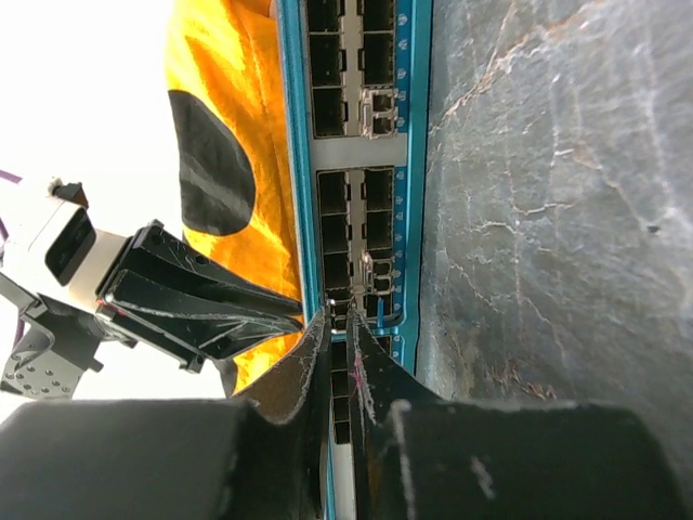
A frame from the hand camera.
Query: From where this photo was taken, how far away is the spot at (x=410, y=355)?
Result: Around 16.9 cm.
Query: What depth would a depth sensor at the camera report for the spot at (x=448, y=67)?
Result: Somewhere near 11.1 cm.
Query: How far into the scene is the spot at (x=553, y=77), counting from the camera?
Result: The depth is 6.8 cm.
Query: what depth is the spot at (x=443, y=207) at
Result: The spot at (x=443, y=207) sits about 12.6 cm away.
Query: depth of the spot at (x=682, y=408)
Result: Close to 4.9 cm.
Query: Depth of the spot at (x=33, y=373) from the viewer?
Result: Its depth is about 34.5 cm.
